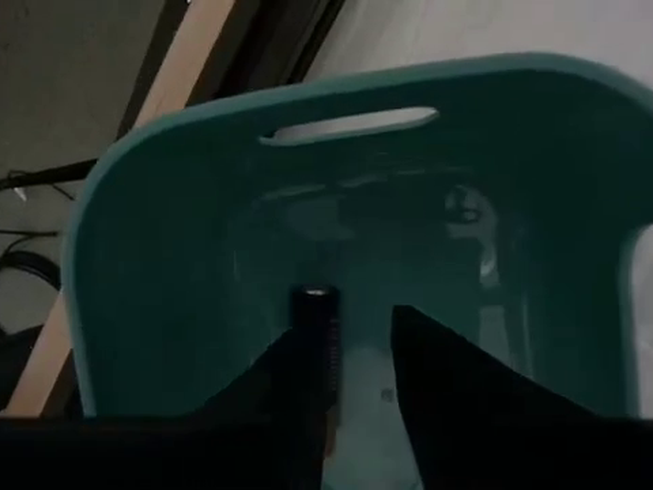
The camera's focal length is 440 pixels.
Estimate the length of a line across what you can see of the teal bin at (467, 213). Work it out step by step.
Real size ≈ 10.2 cm
Edges: (69, 314), (644, 226)
Apparent size = sqrt((644 - 69)^2 + (314 - 226)^2) = 582 px
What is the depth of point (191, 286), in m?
0.11
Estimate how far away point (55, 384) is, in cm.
13.4
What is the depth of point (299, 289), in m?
0.12
